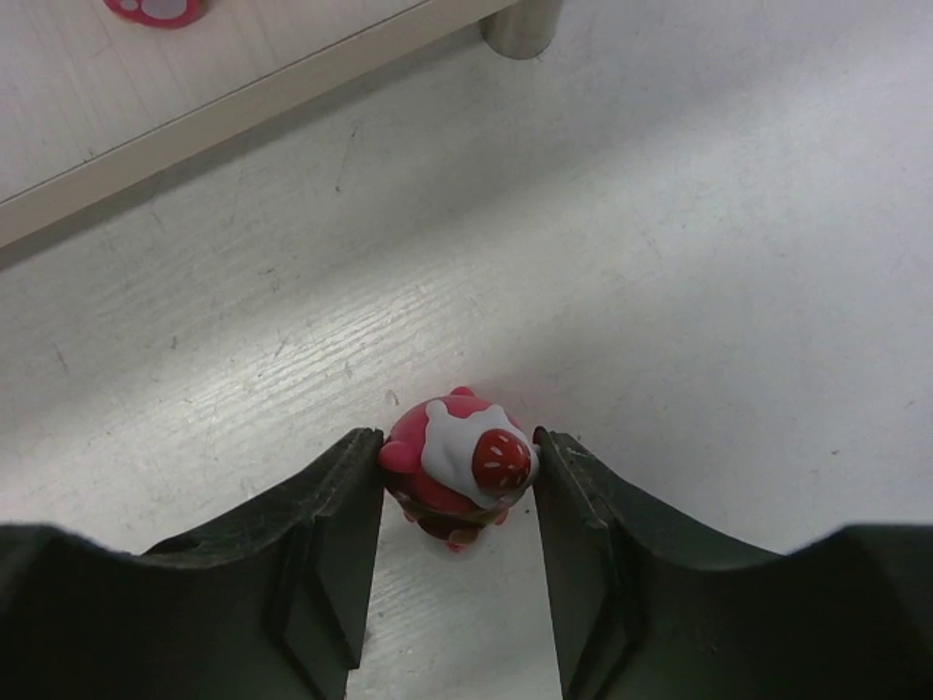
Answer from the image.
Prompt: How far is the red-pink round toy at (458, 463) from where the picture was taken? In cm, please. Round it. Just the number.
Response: 12

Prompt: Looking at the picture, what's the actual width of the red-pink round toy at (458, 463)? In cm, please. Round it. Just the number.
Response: 3

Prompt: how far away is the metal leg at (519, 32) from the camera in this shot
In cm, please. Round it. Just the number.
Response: 17

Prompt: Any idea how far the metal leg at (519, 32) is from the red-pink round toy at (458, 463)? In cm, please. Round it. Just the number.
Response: 13

